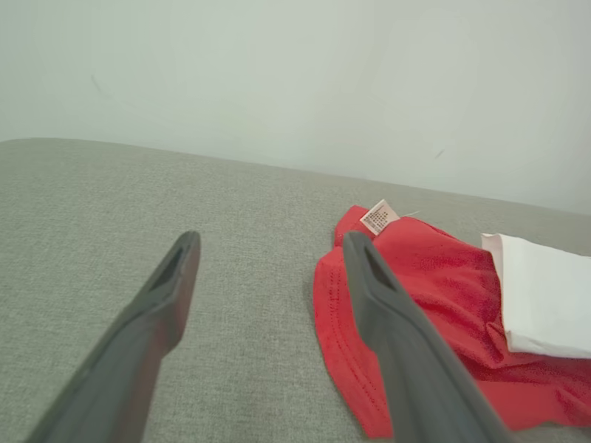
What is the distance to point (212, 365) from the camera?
0.201 meters

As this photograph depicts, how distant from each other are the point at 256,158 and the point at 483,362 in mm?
458

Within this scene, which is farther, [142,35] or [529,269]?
[142,35]

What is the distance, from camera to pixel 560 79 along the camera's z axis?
0.567 m

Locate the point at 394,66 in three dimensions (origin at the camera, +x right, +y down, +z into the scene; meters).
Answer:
(0.146, -0.231, 0.538)

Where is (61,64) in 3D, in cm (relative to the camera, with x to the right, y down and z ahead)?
(-35.0, -23.5, 49.8)

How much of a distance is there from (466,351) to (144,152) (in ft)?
1.212

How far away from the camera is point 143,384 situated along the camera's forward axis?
68 mm

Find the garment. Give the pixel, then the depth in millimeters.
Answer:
(460, 304), 252 millimeters

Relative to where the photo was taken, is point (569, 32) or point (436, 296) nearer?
point (436, 296)

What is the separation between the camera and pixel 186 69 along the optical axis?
51.7cm

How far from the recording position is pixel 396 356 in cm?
7.5

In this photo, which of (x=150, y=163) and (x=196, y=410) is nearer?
(x=196, y=410)

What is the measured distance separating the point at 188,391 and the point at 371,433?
9.5cm

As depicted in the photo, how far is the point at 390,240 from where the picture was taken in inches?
10.38

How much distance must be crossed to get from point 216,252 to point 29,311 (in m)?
0.124

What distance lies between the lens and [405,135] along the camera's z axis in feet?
1.971

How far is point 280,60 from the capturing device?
1.710 feet
